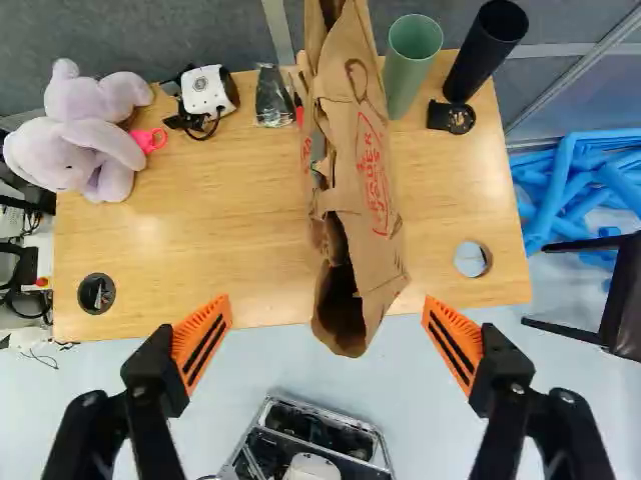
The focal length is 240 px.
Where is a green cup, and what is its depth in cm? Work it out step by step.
Location: (409, 62)
Endpoints: (385, 56), (426, 76)
Size in the image = sqrt((426 - 385)**2 + (76 - 56)**2) = 46 px
Physical size ~ 7.8 cm
Depth = focal length * physical size / size in the image = 240 * 7.8 / 46 = 40.7 cm
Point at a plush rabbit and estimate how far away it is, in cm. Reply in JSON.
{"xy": [85, 134], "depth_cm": 41.1}
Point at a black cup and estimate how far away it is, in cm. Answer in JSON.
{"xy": [485, 50], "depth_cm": 40.3}
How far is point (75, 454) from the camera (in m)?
0.078
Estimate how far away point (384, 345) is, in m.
1.171
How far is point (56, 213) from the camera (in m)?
0.554
